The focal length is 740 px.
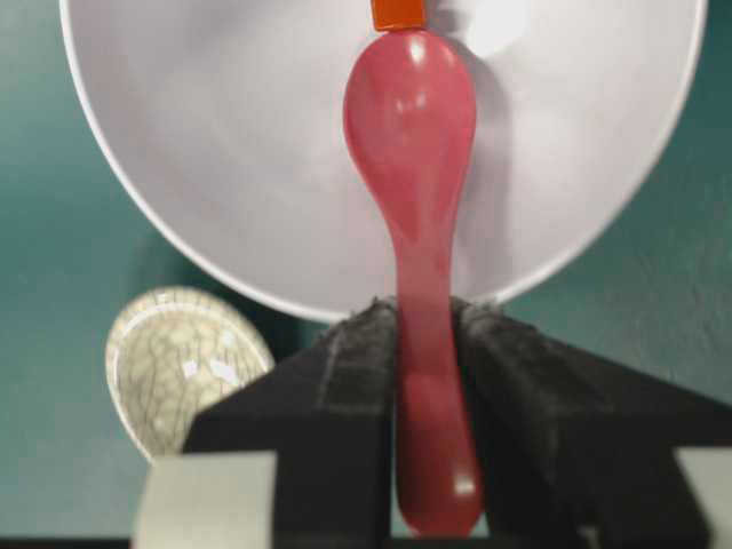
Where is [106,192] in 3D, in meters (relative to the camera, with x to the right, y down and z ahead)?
(-0.092, -0.034, 0.269)

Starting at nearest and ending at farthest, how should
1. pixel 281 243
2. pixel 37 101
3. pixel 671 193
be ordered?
1. pixel 281 243
2. pixel 671 193
3. pixel 37 101

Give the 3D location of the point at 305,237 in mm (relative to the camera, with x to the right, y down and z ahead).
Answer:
(-16, -14, 216)

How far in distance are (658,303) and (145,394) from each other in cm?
18.2

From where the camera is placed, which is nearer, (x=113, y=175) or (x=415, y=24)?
(x=415, y=24)

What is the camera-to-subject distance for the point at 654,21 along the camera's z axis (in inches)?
6.75

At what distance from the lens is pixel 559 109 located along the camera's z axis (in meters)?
0.202

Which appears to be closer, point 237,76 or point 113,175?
point 237,76

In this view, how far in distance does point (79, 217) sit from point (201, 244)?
0.096 meters

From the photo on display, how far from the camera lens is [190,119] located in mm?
212

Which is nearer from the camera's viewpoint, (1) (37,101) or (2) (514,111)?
(2) (514,111)

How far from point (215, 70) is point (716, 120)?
6.03 inches

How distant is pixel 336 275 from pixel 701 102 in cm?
12.5

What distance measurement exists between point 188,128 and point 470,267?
8.9 centimetres

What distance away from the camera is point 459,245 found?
0.206 metres

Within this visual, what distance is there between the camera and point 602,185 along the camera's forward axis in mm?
181

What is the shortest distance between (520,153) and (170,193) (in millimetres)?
98

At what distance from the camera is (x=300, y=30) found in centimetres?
22.7

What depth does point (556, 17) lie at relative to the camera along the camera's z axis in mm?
204

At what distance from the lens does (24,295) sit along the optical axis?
0.288 metres

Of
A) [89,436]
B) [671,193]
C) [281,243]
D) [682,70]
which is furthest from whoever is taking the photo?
[89,436]

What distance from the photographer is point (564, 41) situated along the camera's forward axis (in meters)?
0.202

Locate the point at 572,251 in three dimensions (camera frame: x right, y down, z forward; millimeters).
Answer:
(51, -8, 180)
